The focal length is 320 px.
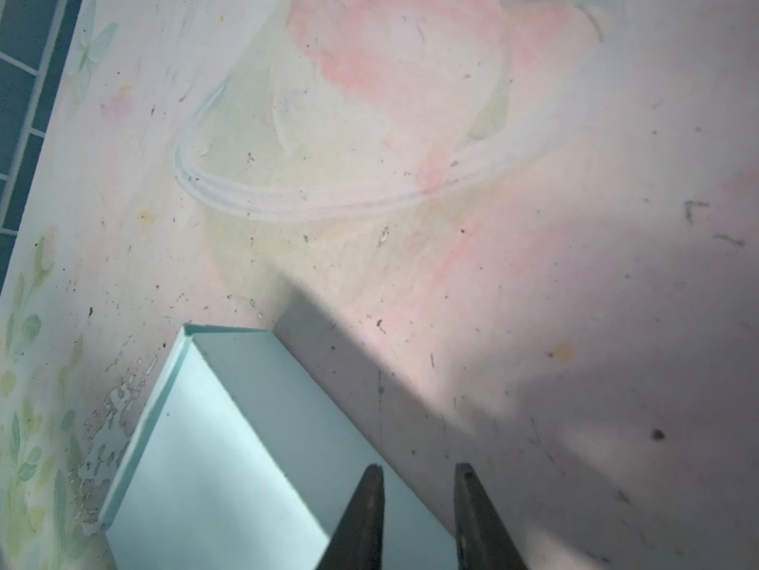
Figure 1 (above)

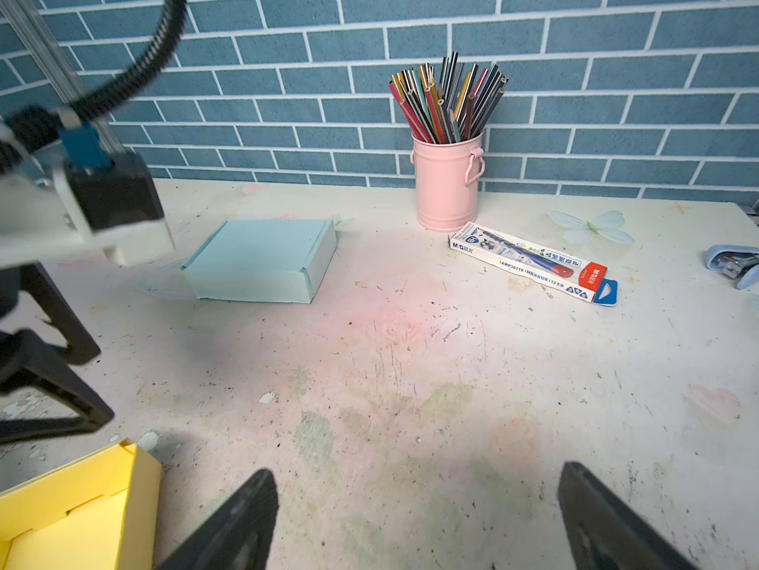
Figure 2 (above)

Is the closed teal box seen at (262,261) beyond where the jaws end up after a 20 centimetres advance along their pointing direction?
Yes.
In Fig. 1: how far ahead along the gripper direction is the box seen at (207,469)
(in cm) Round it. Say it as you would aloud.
Two centimetres.
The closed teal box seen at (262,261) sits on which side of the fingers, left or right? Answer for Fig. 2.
Left.
